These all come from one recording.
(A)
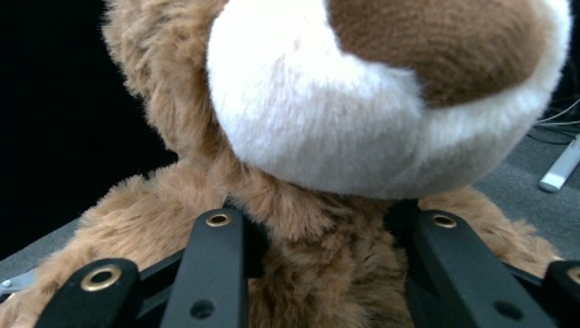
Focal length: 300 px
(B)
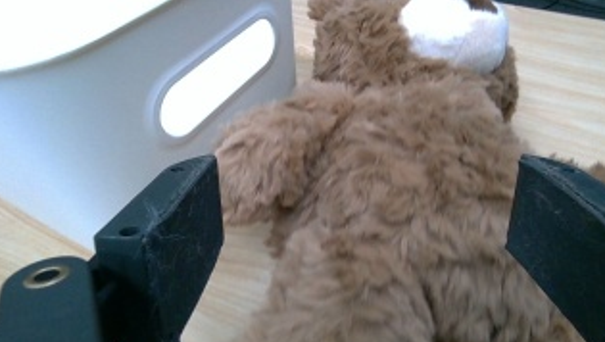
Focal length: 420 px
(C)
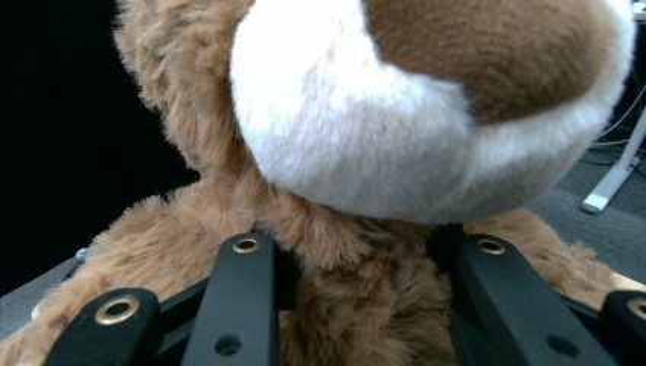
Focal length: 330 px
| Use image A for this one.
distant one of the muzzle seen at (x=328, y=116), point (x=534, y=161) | Point (x=534, y=161) |
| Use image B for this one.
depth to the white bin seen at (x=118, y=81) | 15.9 centimeters |
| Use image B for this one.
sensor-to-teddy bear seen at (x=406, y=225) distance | 14.0 centimeters |
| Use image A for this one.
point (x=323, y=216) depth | 8.0 centimeters |
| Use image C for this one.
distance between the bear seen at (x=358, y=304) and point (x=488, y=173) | 4.0 centimeters |
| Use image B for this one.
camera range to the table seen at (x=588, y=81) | 33.8 centimeters |
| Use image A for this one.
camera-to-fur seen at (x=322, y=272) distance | 7.9 centimeters |
